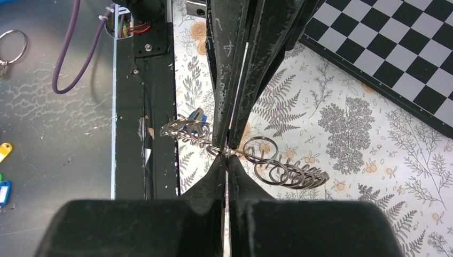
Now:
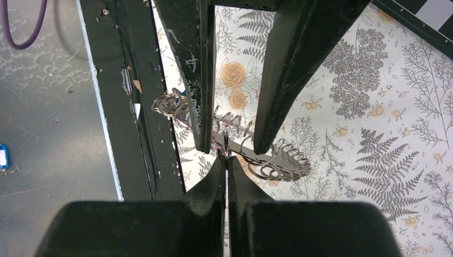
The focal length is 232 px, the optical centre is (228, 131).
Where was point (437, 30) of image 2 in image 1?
[412, 101]
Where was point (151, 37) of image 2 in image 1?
[170, 93]
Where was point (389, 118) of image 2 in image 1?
[383, 175]
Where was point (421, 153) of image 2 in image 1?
[419, 212]
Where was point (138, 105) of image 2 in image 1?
[149, 150]
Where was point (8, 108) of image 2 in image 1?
[26, 146]
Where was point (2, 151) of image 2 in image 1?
[5, 187]
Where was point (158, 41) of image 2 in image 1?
[176, 97]
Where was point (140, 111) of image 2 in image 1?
[149, 156]
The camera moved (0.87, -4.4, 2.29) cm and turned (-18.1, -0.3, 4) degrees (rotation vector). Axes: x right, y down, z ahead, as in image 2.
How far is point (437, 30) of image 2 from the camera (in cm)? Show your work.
Match in image 1: (412, 101)
Lens distortion: small
With the camera's turn undone = (412, 101) rotated by (18.1, 0.3, -4) degrees = (429, 5)
Disparity in y = 5 − 30 = -25 px
Pixels from centre = 5 − 131 = -126 px
Depth = (focal length × move down − pixels from centre × move ahead) ÷ disparity = (232 × (-4.4) − (-126) × 2.29) ÷ (-25) = (-1020.8 − (-288.54)) ÷ (-25) = -732.26 ÷ (-25) = 29.3 cm
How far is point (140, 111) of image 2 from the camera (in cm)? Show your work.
Match in image 1: (149, 156)
Lens distortion: small
With the camera's turn undone = (149, 156) rotated by (18.1, 0.3, -4) degrees = (149, 88)
Disparity in y = 88 − 111 = -23 px
Pixels from centre = 88 − 131 = -43 px
Depth = (focal length × move down − pixels from centre × move ahead) ÷ disparity = (232 × (-4.4) − (-43) × 2.29) ÷ (-23) = (-1020.8 − (-98.47)) ÷ (-23) = -922.33 ÷ (-23) = 40.1 cm
